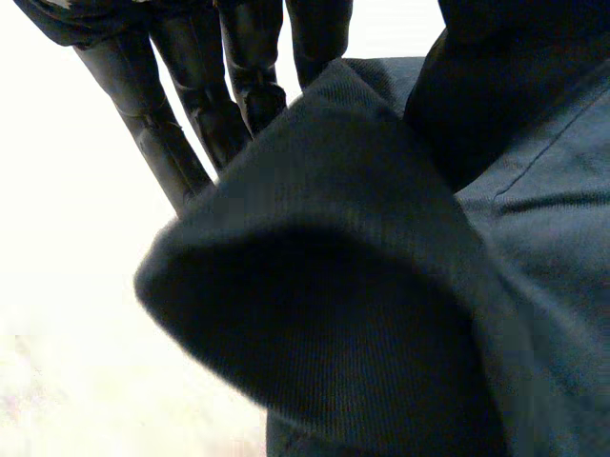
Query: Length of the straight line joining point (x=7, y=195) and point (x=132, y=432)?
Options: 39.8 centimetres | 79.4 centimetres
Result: 39.8 centimetres
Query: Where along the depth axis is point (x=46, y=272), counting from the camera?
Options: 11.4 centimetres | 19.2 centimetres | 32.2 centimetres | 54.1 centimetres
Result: 54.1 centimetres
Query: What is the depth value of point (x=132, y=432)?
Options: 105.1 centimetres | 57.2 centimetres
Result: 57.2 centimetres
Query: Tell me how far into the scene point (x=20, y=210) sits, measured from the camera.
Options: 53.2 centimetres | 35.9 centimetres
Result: 53.2 centimetres
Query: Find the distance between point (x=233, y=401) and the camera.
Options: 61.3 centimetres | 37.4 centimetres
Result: 61.3 centimetres
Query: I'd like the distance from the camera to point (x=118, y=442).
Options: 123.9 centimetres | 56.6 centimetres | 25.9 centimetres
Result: 56.6 centimetres
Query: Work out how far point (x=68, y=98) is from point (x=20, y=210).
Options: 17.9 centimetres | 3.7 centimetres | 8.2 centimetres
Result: 17.9 centimetres
